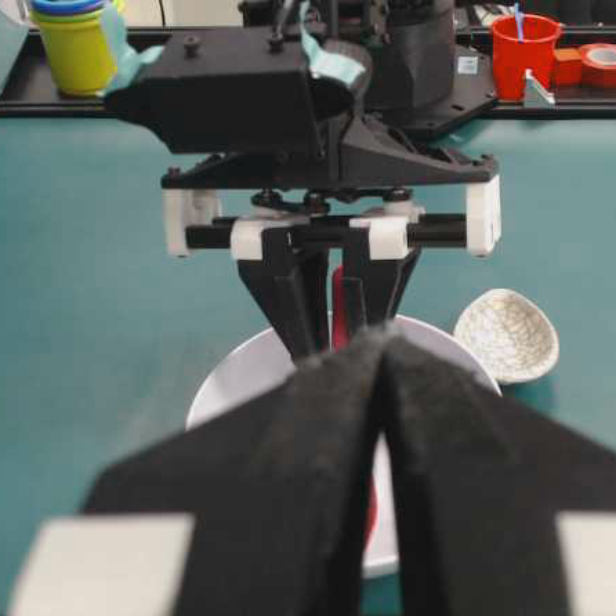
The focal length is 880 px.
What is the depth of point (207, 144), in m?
0.290
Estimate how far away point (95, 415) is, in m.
0.524
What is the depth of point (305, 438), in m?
0.073
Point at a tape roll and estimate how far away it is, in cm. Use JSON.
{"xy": [611, 62], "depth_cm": 86.7}
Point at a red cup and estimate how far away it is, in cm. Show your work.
Position in the image: (528, 53)
Opposite edges: (492, 57), (555, 57)
Span in the image = 555 - 492 = 63 px
Actual span ≈ 6.0 cm
Depth = focal length × actual span / span in the image = 880 × 6.0 / 63 = 83.8 cm
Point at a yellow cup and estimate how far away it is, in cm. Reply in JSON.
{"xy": [76, 42], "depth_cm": 81.3}
